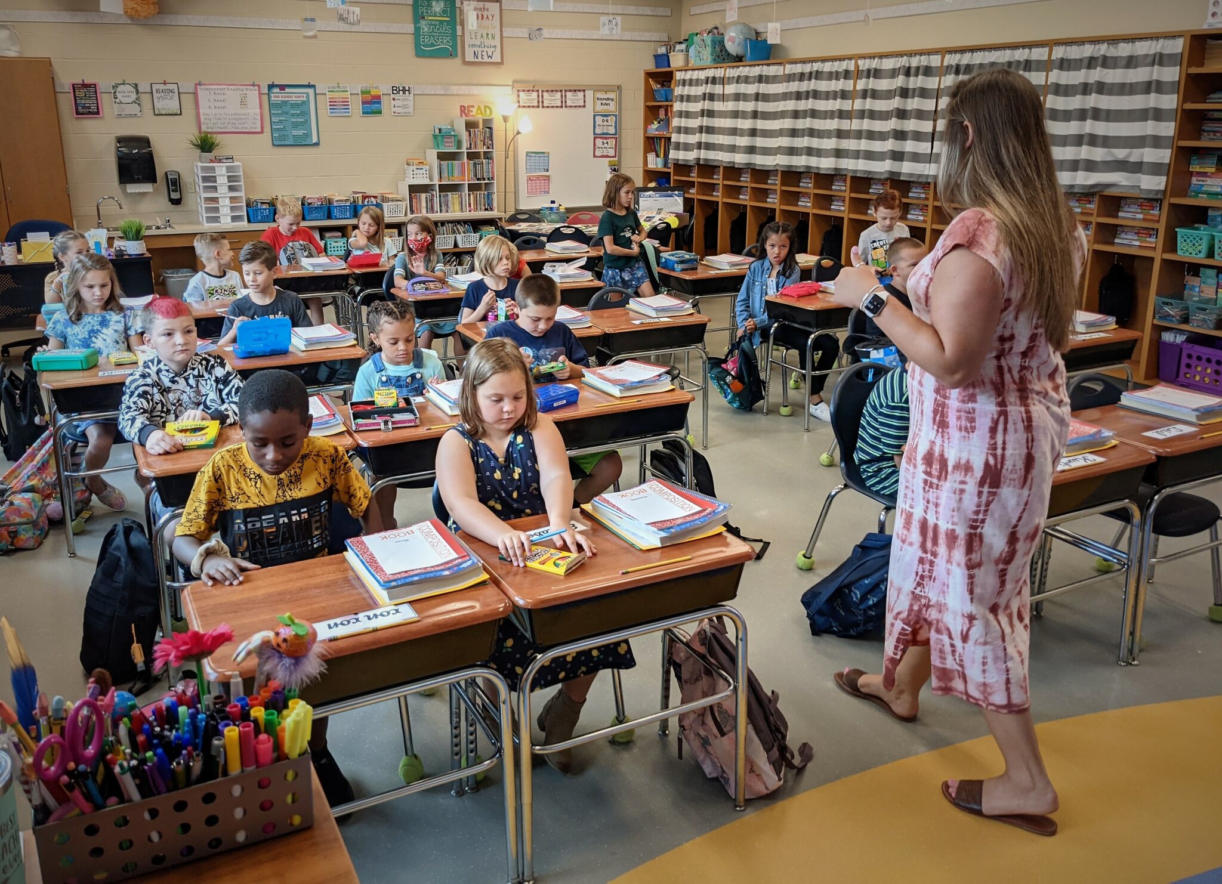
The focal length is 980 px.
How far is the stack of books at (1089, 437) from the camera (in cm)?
302.0
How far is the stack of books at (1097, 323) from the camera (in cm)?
484.8
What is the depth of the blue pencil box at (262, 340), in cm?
419.1
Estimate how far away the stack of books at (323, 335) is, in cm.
435.2
